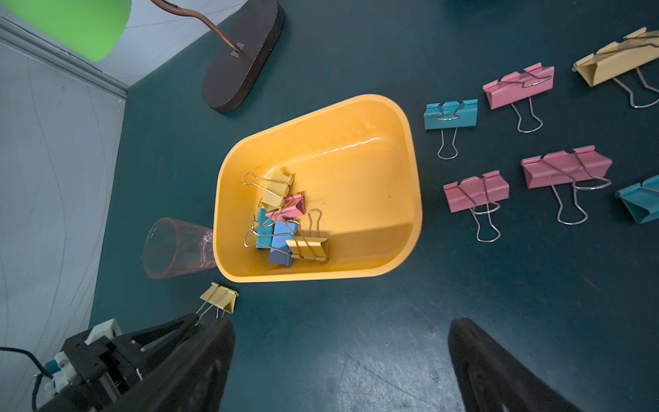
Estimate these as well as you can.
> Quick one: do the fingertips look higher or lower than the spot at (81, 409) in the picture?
The fingertips are higher in the picture.
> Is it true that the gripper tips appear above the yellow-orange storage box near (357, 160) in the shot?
No.
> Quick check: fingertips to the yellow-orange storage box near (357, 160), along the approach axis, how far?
Roughly 22.4 cm ahead of the tips.
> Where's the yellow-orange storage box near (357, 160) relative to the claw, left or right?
For the yellow-orange storage box near (357, 160), it's right.
